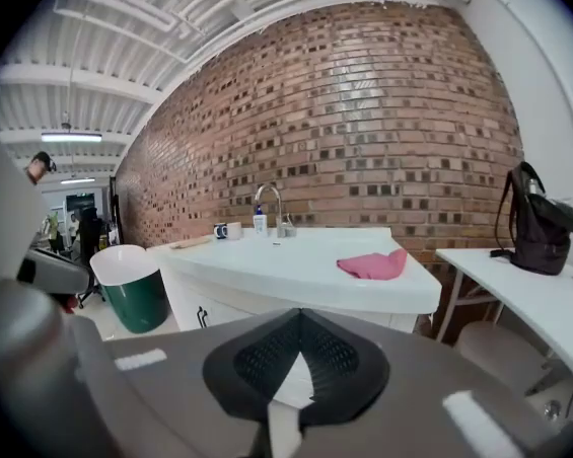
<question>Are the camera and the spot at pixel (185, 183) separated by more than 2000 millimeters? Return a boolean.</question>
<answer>False</answer>
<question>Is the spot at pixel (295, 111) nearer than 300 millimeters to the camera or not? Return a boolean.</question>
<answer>False</answer>
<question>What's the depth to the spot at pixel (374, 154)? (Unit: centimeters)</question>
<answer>58.6 centimeters</answer>
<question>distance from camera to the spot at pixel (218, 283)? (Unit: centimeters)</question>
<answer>36.3 centimeters</answer>
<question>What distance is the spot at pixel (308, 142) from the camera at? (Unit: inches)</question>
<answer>28.0 inches</answer>
